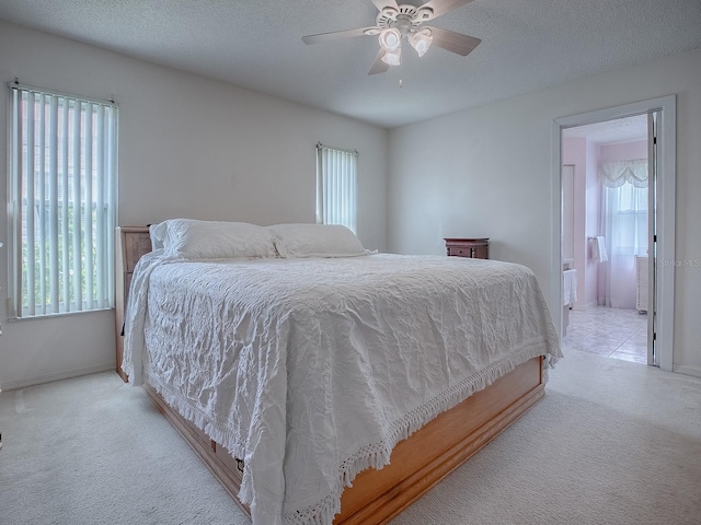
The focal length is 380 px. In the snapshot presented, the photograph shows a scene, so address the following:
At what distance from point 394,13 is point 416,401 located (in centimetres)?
200

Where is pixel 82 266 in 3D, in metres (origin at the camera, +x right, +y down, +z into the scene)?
(-1.97, 0.03, 2.79)

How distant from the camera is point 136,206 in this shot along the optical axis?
3008mm

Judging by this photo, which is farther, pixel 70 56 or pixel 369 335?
pixel 70 56

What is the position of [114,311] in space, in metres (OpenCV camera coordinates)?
(-1.84, 0.38, 2.94)

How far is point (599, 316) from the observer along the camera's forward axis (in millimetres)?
5039

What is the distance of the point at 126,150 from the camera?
295cm

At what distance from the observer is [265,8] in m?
2.33

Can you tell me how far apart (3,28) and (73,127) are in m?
0.67

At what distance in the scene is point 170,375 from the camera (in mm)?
1847

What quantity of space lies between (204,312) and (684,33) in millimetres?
3573

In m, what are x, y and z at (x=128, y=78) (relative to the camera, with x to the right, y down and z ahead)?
(-1.74, -1.45, 2.97)

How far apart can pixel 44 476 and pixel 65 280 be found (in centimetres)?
153

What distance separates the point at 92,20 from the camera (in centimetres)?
245

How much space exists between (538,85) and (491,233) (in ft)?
4.86

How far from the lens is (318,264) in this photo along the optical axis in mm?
2307

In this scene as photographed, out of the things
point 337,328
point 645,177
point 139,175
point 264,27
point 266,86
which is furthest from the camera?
point 645,177

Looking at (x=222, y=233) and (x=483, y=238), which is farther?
(x=483, y=238)

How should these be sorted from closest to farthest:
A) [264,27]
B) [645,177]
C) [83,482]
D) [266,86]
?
[83,482] → [264,27] → [266,86] → [645,177]

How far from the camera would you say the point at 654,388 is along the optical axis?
2.60m

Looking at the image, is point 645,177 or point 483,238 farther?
point 645,177

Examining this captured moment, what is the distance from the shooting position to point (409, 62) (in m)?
3.09

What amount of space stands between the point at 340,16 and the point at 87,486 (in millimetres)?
2838
